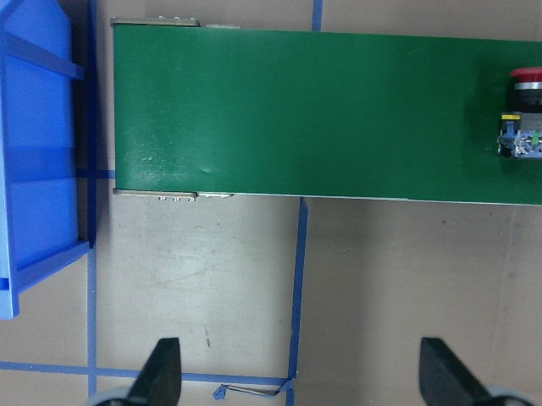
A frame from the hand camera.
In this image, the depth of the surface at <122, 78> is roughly 35.9 cm.
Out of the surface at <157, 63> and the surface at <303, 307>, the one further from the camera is the surface at <303, 307>.
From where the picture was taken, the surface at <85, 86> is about 42.7 cm away.
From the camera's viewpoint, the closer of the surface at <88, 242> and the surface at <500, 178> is the surface at <500, 178>.
